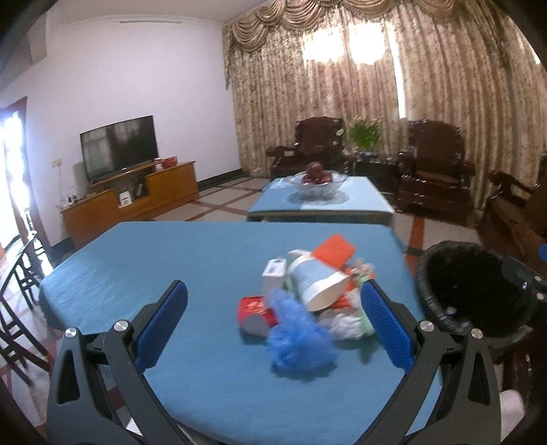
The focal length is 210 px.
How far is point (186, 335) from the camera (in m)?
0.31
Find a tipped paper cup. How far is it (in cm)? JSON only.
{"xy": [320, 286], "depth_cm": 27.0}
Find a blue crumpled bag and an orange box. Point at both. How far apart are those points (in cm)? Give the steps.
Blue crumpled bag: at (297, 339), depth ≈ 22.7 cm
Orange box: at (333, 252), depth ≈ 41.6 cm
Offset in the image plane ≈ 12.4 cm
Depth offset = 41.6 - 22.7 = 18.9 cm
Distance = √(offset in the image plane² + depth offset²) = √(12.4² + 18.9²) = 22.6 cm
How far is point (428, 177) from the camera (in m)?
1.64
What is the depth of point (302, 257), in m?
0.32
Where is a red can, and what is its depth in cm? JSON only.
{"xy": [255, 313], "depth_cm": 29.0}
